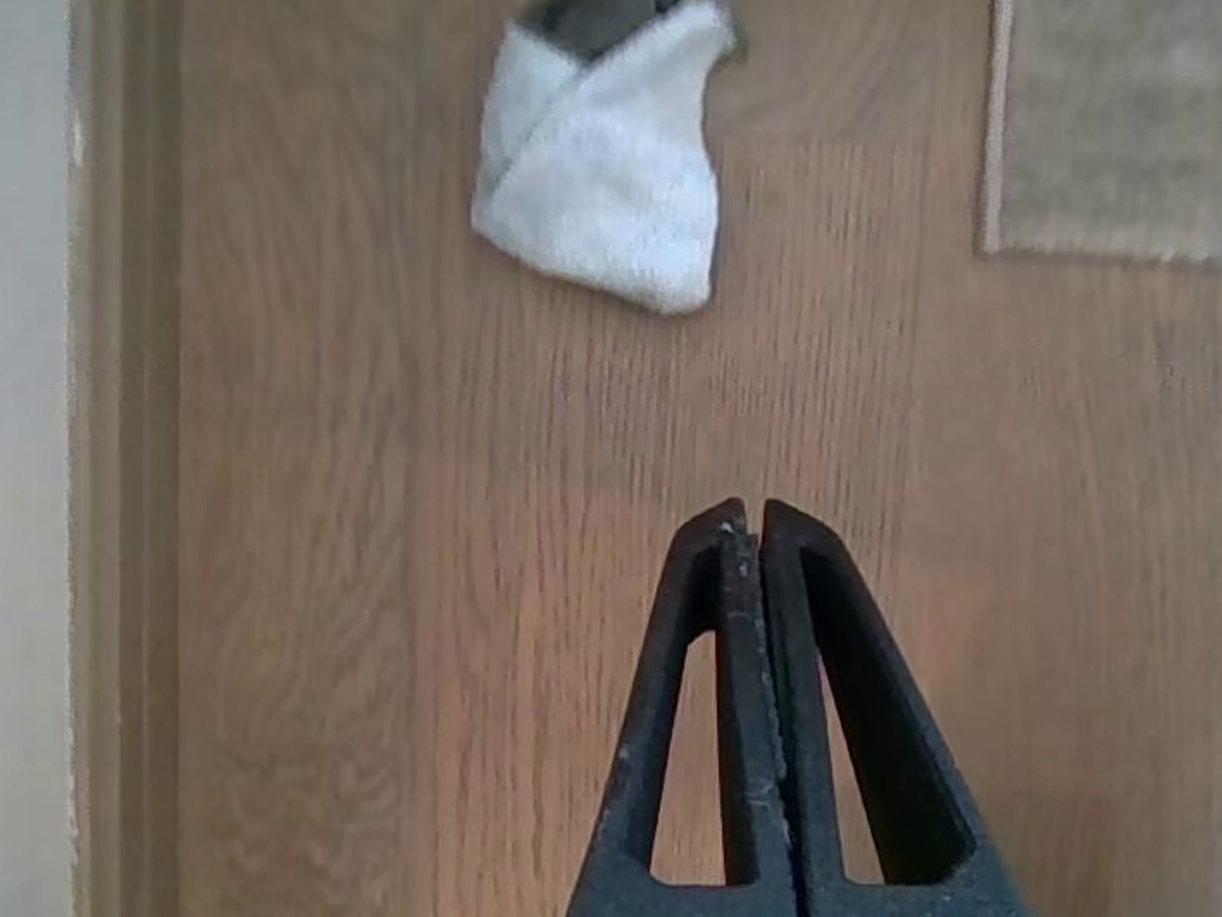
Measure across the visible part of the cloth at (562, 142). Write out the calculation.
Physical size ≈ 10.6 cm
Opposite edges: (480, 135), (709, 156)
Apparent size = √((709 - 480)² + (156 - 135)²) = 230 px
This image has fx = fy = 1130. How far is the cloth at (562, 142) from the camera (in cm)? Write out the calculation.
Distance = focal length × physical size / apparent size = 1130 × 10.6 / 230 = 52.1 cm
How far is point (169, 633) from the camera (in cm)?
57.3
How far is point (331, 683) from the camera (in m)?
0.59
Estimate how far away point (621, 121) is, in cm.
50.8
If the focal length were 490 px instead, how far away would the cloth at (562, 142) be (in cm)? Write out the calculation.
Distance = focal length × physical size / apparent size = 490 × 10.6 / 230 = 22.6 cm
